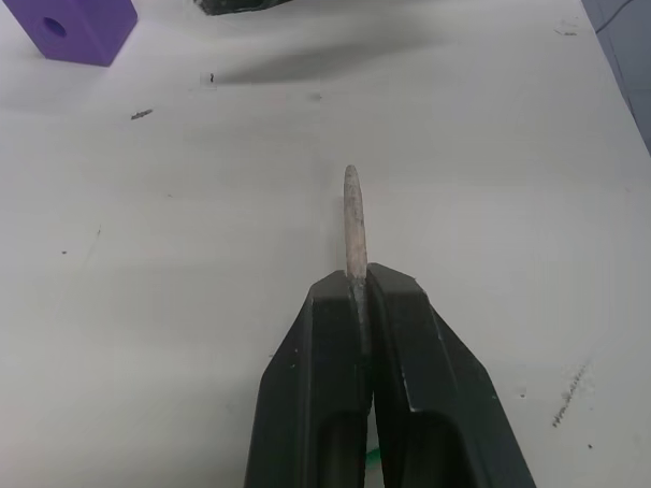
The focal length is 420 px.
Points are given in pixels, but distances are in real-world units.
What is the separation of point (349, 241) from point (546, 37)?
12.2cm

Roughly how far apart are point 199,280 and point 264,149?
47 millimetres

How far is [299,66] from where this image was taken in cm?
15.1

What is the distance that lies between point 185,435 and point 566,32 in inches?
7.29

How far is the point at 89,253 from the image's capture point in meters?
0.118

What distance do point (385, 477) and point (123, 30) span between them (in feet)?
0.576

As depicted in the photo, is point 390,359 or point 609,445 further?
point 609,445

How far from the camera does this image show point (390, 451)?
0.065 meters

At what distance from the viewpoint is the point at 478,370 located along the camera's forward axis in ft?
0.215

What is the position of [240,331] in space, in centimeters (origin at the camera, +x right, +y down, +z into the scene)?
(-2.1, 2.2, 10.5)

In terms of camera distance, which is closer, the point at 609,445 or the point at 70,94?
the point at 609,445

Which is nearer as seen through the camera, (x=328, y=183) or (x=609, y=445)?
(x=609, y=445)

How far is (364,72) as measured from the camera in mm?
148

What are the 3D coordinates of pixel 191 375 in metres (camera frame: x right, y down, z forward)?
(-0.032, 0.031, 0.100)

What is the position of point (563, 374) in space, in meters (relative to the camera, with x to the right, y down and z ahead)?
(0.056, 0.031, 0.099)

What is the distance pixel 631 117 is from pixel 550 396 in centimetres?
9.9

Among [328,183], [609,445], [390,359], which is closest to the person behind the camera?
[390,359]

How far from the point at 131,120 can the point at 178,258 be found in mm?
60

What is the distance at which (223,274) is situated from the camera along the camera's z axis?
0.368ft

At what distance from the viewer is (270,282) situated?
11.1 centimetres

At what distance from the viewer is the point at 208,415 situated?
0.313 feet

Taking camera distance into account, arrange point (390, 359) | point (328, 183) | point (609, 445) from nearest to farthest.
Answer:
point (390, 359) < point (609, 445) < point (328, 183)

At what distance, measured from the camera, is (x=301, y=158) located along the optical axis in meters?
0.130
